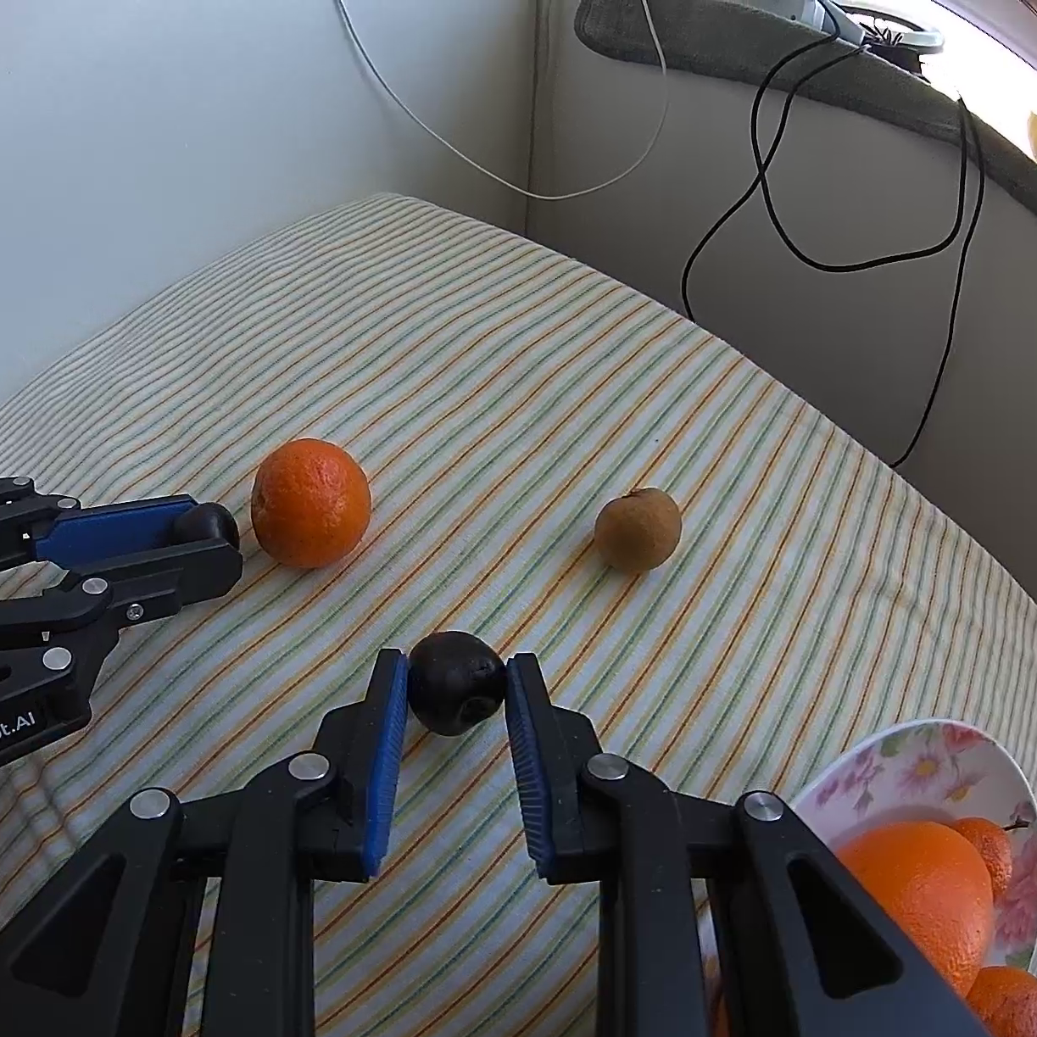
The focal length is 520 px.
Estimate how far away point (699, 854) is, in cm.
6.2
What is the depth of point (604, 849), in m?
0.064
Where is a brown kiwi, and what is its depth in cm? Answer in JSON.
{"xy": [638, 529], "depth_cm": 14.7}
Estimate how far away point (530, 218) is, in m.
0.460
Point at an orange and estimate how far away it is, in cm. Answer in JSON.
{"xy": [312, 512], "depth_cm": 14.6}
